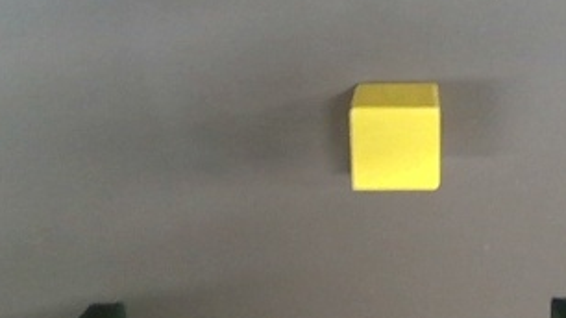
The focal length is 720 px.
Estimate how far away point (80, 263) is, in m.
0.478
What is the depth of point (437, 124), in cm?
40.3
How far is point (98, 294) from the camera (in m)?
0.484
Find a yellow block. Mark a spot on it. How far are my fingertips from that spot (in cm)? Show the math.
Where the fingertips would meet: at (340, 313), depth: about 16.4 cm
Yellow block: at (396, 137), depth: about 40.4 cm
Ahead = object depth - fingertip depth = 40.4 - 16.4 = 24.0 cm
Right of the fingertips: about 1.6 cm
Down from the fingertips: about -1.2 cm
Straight-line distance = sqrt(ahead^2 + right^2 + down^2) = sqrt(24.0^2 + 1.6^2 + (-1.2)^2) = 24.1 cm
